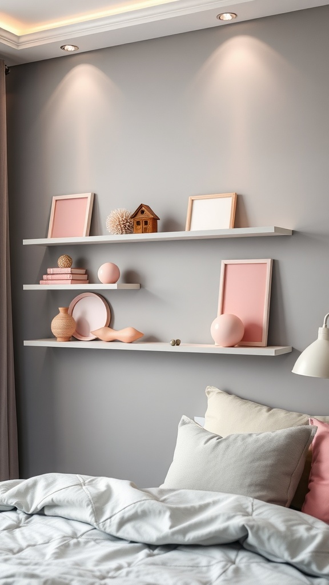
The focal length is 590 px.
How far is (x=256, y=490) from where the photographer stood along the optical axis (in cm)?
203

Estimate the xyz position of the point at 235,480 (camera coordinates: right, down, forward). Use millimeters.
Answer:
(245, 649, 2051)

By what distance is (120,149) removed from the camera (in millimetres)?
3045

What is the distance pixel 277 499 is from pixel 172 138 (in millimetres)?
1728

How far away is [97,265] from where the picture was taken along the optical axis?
311cm

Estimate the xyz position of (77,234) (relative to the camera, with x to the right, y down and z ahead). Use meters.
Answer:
(-0.46, -0.30, 3.13)

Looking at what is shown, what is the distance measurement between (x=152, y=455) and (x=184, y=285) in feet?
2.83

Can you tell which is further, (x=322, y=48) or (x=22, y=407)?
(x=22, y=407)

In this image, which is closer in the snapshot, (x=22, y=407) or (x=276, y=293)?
(x=276, y=293)

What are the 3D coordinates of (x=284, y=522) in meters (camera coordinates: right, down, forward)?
(0.34, 0.65, 1.68)

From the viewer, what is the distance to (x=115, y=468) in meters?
3.06

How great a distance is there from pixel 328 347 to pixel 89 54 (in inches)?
80.1

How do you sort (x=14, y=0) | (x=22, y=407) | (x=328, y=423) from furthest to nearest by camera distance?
1. (x=22, y=407)
2. (x=14, y=0)
3. (x=328, y=423)

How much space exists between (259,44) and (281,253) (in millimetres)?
954

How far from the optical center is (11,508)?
2.05 metres

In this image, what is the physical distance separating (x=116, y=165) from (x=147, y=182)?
212 mm

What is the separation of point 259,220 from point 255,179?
19 centimetres

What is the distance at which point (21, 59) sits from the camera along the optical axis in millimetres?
3256

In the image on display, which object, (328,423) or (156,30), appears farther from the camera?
(156,30)

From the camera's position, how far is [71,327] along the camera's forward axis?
305 centimetres

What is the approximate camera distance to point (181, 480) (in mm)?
2158

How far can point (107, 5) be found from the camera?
285cm

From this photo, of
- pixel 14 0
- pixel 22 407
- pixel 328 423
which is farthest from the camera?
pixel 22 407
